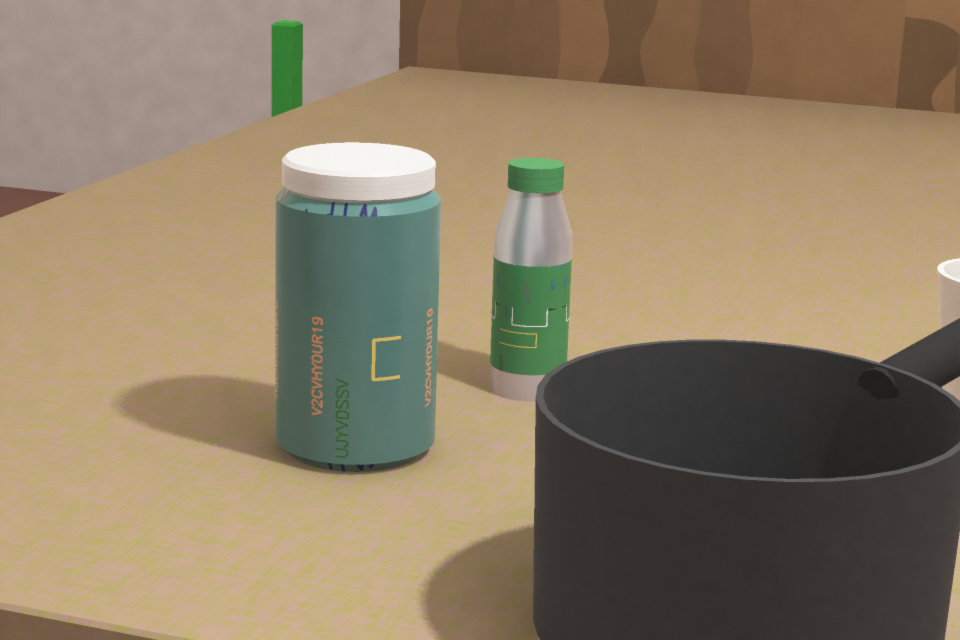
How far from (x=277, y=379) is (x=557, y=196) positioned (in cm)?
18.9

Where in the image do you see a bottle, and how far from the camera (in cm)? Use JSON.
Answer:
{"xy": [530, 280], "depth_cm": 101.4}

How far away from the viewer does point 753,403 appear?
830mm

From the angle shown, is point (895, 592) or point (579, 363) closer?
point (895, 592)

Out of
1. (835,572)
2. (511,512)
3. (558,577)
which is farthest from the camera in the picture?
(511,512)

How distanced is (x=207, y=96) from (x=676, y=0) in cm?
289.1

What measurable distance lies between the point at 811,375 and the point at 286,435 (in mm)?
264

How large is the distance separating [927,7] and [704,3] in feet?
0.761

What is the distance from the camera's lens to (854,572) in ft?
2.231

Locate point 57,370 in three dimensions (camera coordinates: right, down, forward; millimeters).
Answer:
(-236, 28, 1060)

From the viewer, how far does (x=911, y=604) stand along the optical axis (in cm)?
70.0

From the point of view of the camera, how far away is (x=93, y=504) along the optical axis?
34.41 inches

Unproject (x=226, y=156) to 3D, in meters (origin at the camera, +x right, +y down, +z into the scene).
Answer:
(-0.218, -0.141, 1.636)

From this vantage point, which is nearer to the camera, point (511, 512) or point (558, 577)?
point (558, 577)

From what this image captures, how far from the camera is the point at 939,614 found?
0.723 meters

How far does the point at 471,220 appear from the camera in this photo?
4.710 feet

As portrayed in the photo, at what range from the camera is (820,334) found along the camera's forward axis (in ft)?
3.849

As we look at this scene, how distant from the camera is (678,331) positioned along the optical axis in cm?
117.0
